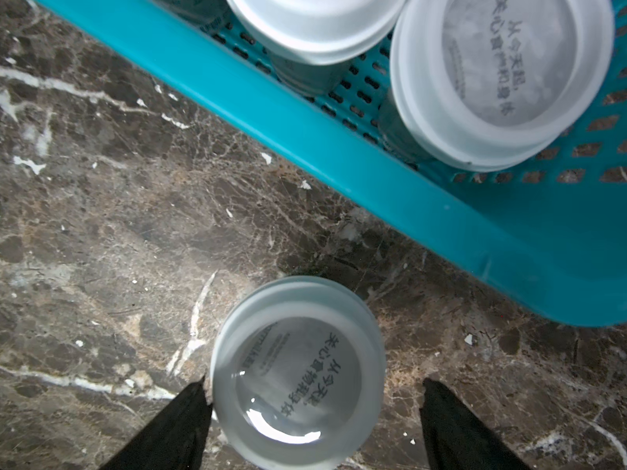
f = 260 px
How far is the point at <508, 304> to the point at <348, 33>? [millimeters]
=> Around 187 millimeters.
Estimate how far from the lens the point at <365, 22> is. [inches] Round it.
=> 4 inches, roughly.
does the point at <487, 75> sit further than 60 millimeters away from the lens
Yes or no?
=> Yes
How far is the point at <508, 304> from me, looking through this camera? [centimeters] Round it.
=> Estimated at 18 centimeters.
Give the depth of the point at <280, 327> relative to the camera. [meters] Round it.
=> Roughly 0.10 meters.
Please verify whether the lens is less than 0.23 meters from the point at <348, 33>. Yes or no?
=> Yes
